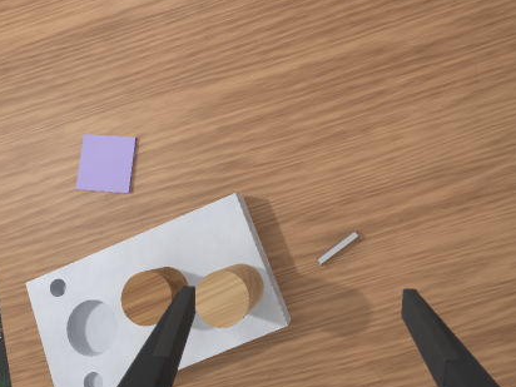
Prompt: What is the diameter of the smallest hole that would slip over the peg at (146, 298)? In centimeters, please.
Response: 4.0

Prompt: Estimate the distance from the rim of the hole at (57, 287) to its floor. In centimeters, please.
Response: 1.0

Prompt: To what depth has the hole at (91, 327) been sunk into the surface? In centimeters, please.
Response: 1.4

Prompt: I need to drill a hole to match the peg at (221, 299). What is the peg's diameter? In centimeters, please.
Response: 3.8

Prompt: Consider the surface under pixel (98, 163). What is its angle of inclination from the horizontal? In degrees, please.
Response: 0

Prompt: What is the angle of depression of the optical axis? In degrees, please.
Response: 79

